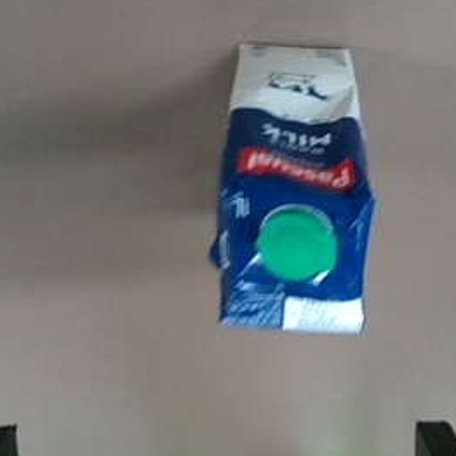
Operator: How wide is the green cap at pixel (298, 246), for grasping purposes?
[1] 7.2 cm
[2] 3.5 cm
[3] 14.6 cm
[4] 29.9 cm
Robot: 2
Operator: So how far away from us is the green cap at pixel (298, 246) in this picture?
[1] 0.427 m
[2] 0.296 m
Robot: 2
